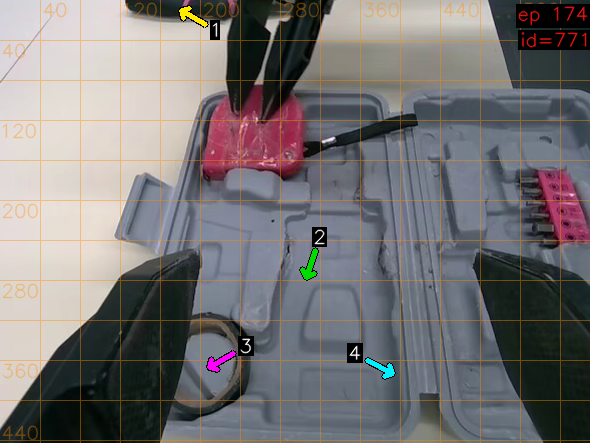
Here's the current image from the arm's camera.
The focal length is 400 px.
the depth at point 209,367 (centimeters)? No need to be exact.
about 17 cm

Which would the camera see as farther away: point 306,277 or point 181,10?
point 181,10

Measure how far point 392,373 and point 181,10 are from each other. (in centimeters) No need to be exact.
about 34 cm

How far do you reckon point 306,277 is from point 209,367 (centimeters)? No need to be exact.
about 6 cm

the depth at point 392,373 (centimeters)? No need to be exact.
about 17 cm

